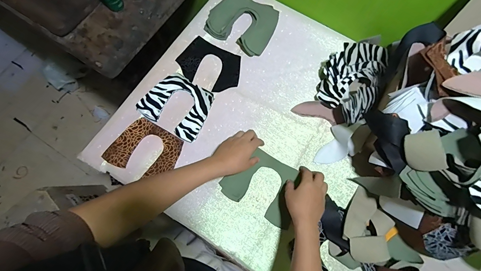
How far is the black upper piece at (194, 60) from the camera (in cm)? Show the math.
Opposite edges: (178, 56), (237, 85)
True size ≈ 16.7 cm
Apparent size = √((237 − 178)² + (85 − 56)²) = 66 px
Focal length ≈ 250 px
Depth = focal length × true size / apparent size = 250 × 16.7 / 66 = 63.3 cm
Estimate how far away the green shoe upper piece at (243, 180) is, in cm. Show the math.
Opposite edges: (218, 182), (289, 224)
True size ≈ 18.1 cm
Apparent size = √((289 − 218)² + (224 − 182)²) = 82 px
Depth = focal length × true size / apparent size = 250 × 18.1 / 82 = 55.2 cm
